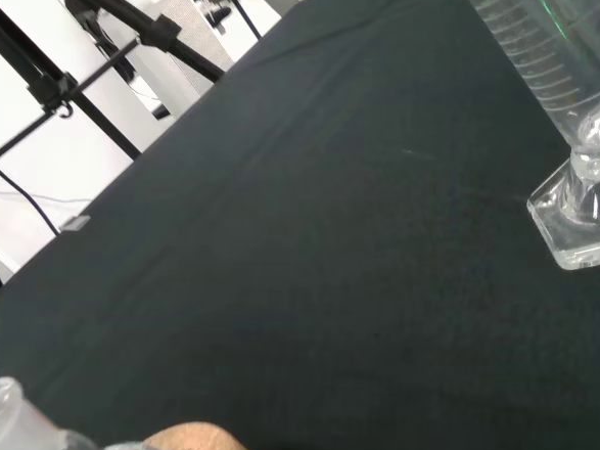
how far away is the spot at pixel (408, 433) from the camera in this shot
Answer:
7.8 in
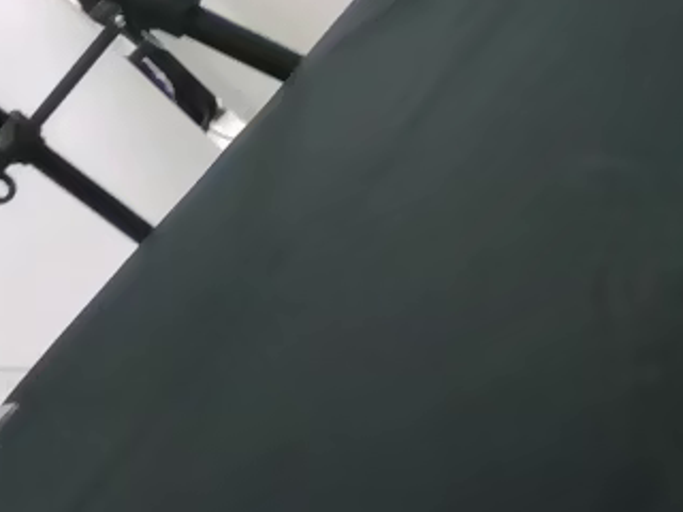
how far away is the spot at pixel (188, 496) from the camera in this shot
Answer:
12.9 in
